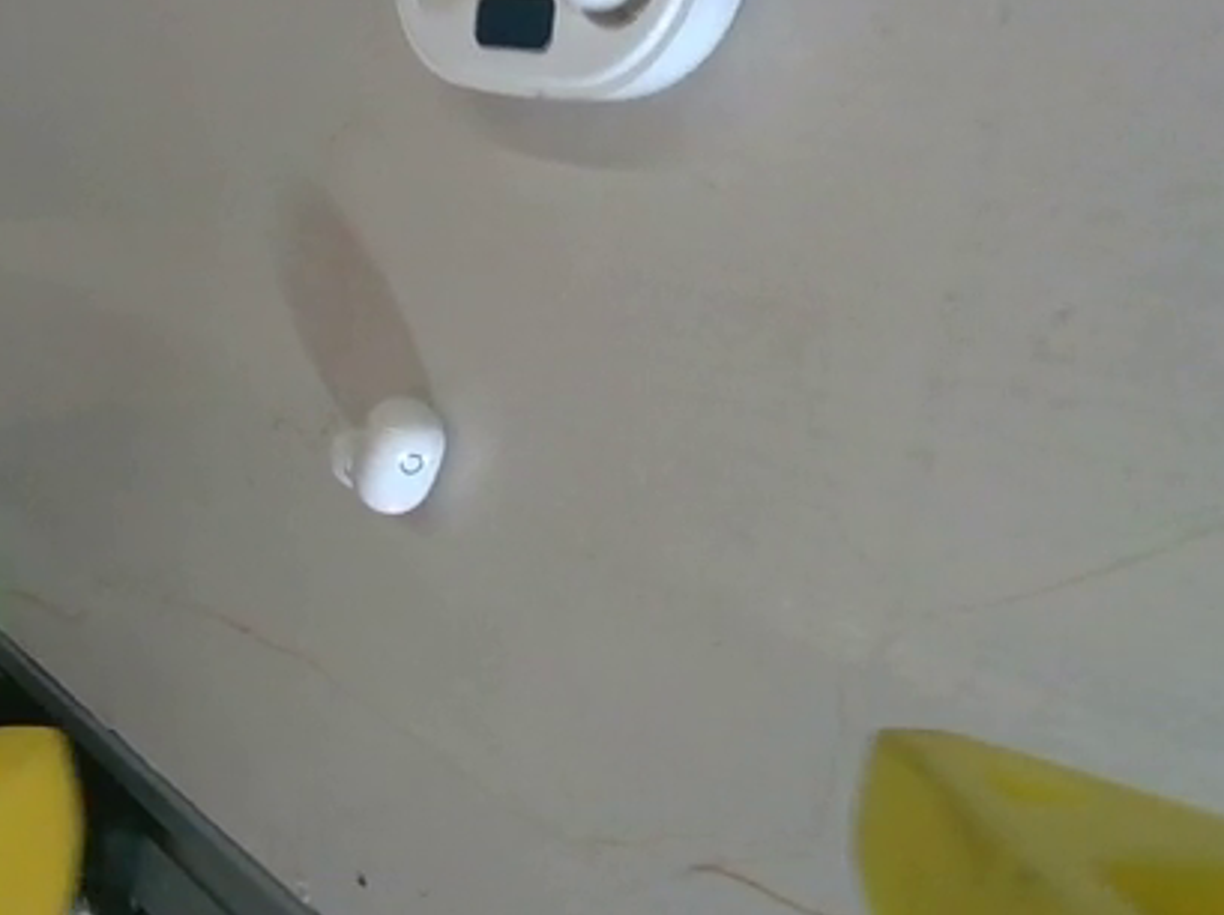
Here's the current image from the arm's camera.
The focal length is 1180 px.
**Question:** Suppose someone pokes the white earbud at pixel (387, 458) so it slides right in the picture; does it go away from the centre or toward the centre of the frame?
**Answer:** Toward the centre

**Question:** To find the white earbud at pixel (387, 458) in a copy of this photo rotated 180 degrees, should you look on the right or left?
**Answer:** Right

